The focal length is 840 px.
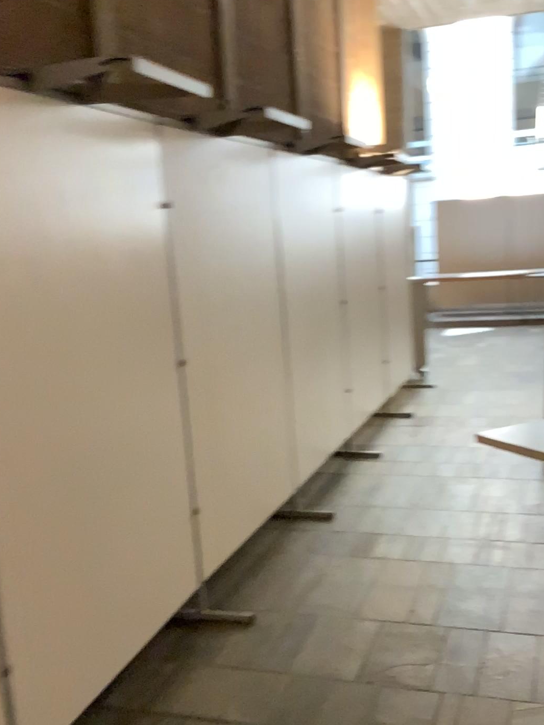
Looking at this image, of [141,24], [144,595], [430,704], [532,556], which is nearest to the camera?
[430,704]

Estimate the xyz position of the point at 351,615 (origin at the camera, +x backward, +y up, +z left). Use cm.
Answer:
(-335, -101, -32)

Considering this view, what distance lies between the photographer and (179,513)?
10.8ft

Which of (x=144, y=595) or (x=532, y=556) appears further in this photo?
(x=532, y=556)

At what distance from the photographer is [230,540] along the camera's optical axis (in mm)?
3758

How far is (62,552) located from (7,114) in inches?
48.4

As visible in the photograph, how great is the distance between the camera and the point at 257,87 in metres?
4.32

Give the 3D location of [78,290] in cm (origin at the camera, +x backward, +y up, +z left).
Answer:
(-255, 22, 58)

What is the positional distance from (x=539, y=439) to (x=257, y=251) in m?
2.85

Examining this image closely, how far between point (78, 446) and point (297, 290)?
2.03 metres

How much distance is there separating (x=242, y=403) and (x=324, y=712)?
5.08 feet

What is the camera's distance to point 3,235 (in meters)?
2.21

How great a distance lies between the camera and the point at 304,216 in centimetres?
446

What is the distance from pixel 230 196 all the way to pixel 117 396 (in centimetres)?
130

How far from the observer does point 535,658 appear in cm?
291

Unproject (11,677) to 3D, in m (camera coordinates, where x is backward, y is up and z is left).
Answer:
(-2.20, -0.82, 0.68)

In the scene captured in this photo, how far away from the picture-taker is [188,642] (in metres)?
3.23

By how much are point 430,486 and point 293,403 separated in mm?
1099

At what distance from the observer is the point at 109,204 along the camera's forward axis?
2726 millimetres

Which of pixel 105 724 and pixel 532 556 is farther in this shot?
pixel 532 556

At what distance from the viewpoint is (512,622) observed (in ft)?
10.4

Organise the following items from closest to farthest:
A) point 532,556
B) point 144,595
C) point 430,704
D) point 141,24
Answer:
point 430,704 < point 144,595 < point 141,24 < point 532,556
